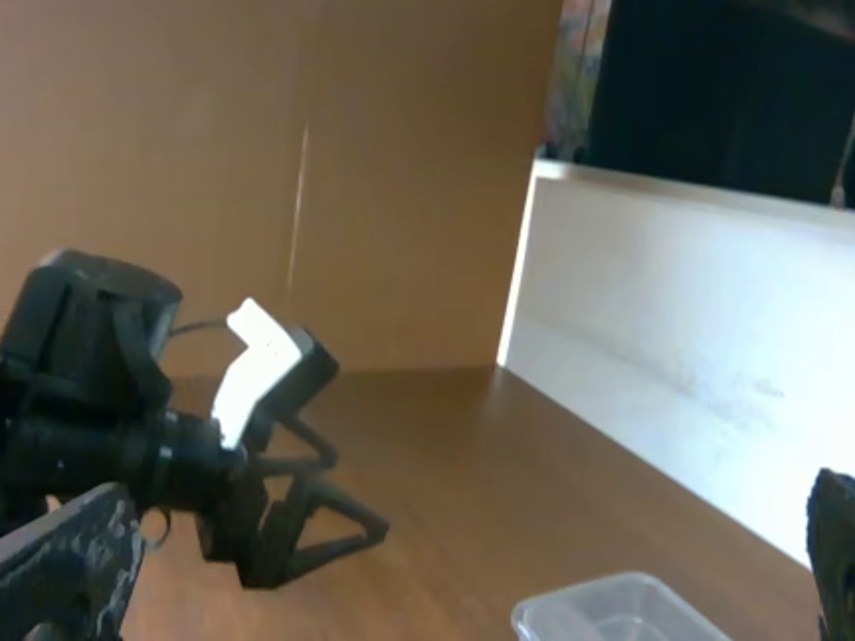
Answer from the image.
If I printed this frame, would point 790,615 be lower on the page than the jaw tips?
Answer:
yes
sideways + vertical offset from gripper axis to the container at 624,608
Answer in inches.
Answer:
5.0 in right; 13.3 in down
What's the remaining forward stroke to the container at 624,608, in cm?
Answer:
25.4 cm
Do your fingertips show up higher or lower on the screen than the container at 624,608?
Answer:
higher
